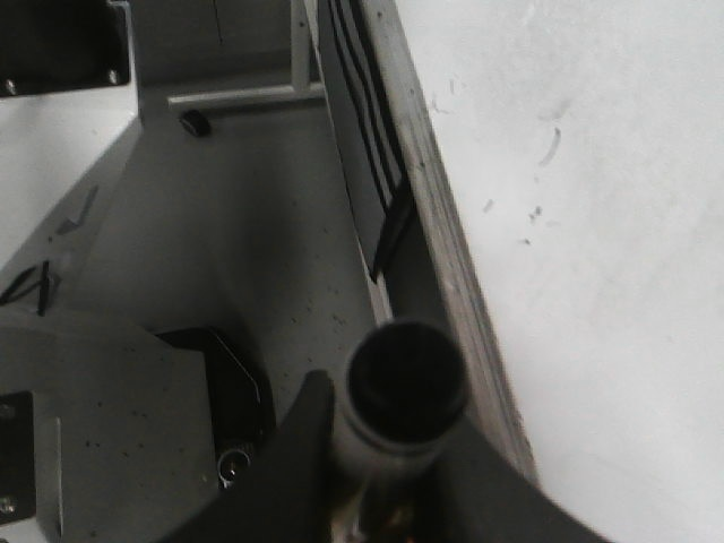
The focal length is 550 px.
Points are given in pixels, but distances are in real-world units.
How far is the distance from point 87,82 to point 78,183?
7.4 centimetres

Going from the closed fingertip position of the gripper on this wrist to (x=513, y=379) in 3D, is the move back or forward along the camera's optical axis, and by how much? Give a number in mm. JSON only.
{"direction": "forward", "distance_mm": 138}

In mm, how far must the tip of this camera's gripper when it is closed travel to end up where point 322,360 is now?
1061

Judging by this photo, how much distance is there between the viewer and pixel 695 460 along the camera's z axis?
0.690 feet

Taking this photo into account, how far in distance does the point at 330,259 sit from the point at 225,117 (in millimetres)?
444

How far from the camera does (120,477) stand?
0.601 metres

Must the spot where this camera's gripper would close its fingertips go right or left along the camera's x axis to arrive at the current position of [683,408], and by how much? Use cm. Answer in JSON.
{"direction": "right", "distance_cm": 12.1}

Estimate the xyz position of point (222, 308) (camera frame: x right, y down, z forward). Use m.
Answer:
(-0.308, 0.104, 1.186)

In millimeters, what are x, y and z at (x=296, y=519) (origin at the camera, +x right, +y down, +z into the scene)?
(-8, 30, 65)

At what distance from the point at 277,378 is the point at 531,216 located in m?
0.952

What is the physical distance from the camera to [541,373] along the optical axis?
0.250 metres

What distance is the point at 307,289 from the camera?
47.53 inches

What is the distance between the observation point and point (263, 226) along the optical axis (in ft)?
4.109

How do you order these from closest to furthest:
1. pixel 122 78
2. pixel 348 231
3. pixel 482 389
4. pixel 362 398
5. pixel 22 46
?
pixel 362 398 < pixel 482 389 < pixel 22 46 < pixel 122 78 < pixel 348 231

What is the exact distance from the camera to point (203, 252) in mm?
1227

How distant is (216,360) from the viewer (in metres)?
1.123

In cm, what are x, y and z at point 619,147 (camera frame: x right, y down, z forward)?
(10.9, -4.8, 24.1)

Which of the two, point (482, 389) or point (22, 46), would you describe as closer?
point (482, 389)

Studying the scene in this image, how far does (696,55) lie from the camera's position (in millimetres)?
226

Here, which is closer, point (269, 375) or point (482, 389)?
point (482, 389)

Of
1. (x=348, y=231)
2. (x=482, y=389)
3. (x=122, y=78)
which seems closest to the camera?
(x=482, y=389)

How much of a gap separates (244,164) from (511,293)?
112.3cm

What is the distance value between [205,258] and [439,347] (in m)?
1.210

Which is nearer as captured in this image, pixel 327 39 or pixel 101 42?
pixel 101 42

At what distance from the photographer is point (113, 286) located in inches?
46.91

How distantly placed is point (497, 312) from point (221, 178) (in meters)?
1.120

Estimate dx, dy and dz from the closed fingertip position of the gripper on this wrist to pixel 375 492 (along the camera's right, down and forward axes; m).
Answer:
(0.001, 0.002, -0.038)
